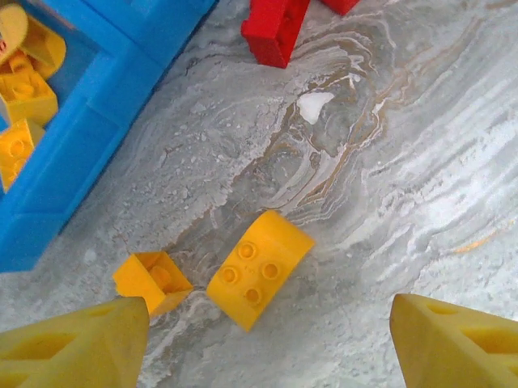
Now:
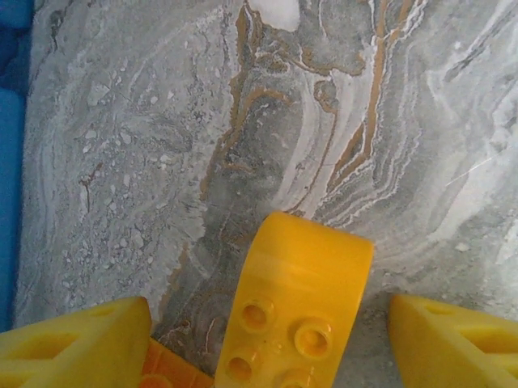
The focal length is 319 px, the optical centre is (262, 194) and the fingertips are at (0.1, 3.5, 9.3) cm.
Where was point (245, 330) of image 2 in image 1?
[239, 256]
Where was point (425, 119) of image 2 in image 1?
[354, 189]
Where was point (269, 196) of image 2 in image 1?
[267, 197]
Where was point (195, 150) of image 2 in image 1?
[239, 159]
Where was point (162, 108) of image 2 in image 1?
[231, 131]
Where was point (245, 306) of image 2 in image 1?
[244, 245]
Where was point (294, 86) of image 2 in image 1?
[302, 149]
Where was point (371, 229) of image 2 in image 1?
[311, 231]
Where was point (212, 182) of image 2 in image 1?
[241, 179]
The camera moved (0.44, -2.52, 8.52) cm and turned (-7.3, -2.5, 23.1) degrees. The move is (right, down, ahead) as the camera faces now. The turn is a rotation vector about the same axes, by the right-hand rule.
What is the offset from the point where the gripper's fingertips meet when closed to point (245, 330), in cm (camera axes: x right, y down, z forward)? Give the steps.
Match in image 1: (239, 256)
Lens distortion: small
Corrected for the turn = (239, 256) rotated by (7.3, 2.5, -23.1) degrees = (271, 217)
Disparity in y = 217 - 330 = -113 px
Pixels from centre = 217 - 194 = 23 px
Depth = (focal length × move down - pixels from centre × move ahead) / disparity = (319 × (-2.52) - 23 × 8.52) / (-113) = (-803.88 - 195.96) / (-113) = -999.84 / (-113) = 8.8 cm
Right of the camera = (x - centre x) × depth / focal length = (245 - 262) × 8.8 / 319 = -0.5 cm
Down from the camera = (y - centre y) × depth / focal length = (330 - 194) × 8.8 / 319 = 3.8 cm
From the fingertips = (right, down, depth) - fingertips = (-0.5, 3.8, 8.8) - (0.1, 3.5, 9.3) = (-0.6, 0.3, -0.5) cm
Would the fingertips close on that exact spot? yes
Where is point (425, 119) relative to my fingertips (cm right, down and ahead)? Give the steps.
Match in image 1: (354, 189)
Lens distortion: small
Corrected for the turn = (354, 189) rotated by (7.3, 2.5, -23.1) degrees = (353, 109)
Disparity in x = 353 - 425 = -72 px
Pixels from centre = 353 - 262 = 91 px
Depth = (focal length × move right - pixels from centre × move ahead) / disparity = (319 × 0.44 - 91 × 8.52) / (-72) = (140.36 - 775.32) / (-72) = -634.96 / (-72) = 8.8 cm
Right of the camera = (x - centre x) × depth / focal length = (425 - 262) × 8.8 / 319 = 4.5 cm
Down from the camera = (y - centre y) × depth / focal length = (119 - 194) × 8.8 / 319 = -2.1 cm
From the fingertips = (right, down, depth) - fingertips = (4.5, -2.1, 8.8) - (0.1, 3.5, 9.3) = (4.4, -5.6, -0.5) cm
Would the fingertips close on that exact spot? no
